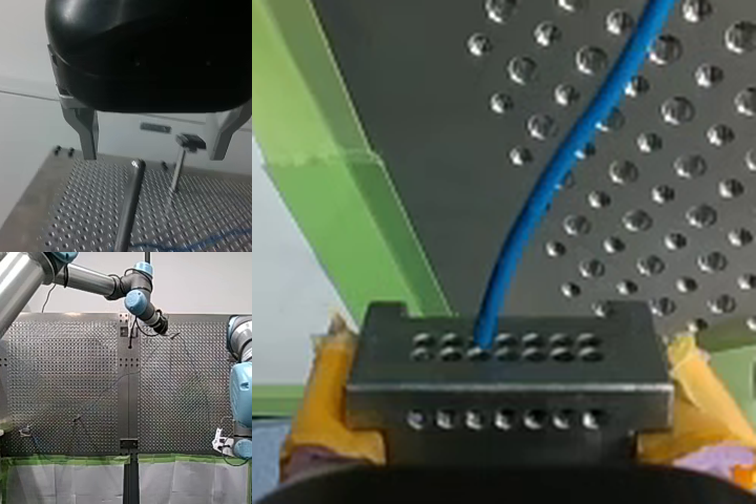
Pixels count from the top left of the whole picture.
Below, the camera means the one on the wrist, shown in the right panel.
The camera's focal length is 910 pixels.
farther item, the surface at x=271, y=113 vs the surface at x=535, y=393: surface at x=271, y=113
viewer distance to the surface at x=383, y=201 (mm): 315
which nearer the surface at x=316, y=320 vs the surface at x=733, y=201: surface at x=733, y=201
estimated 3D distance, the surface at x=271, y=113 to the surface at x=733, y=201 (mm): 150
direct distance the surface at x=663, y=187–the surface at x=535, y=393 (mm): 184
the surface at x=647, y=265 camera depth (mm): 311
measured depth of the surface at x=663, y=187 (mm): 282
